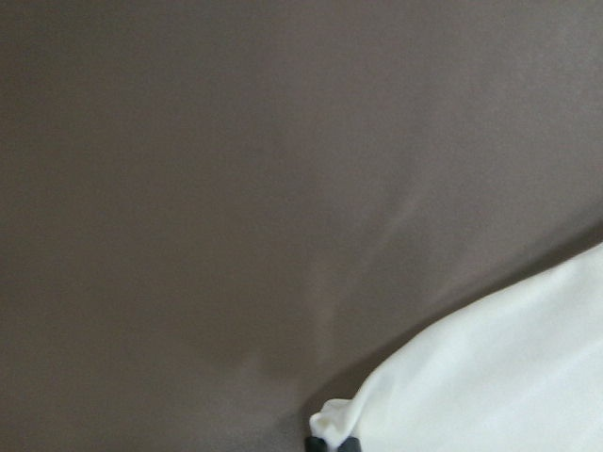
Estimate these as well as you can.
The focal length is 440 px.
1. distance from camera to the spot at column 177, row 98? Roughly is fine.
around 15 centimetres
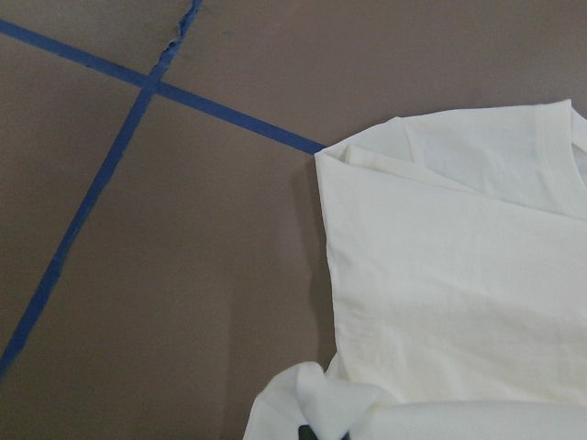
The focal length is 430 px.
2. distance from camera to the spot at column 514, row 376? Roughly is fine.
around 27 centimetres
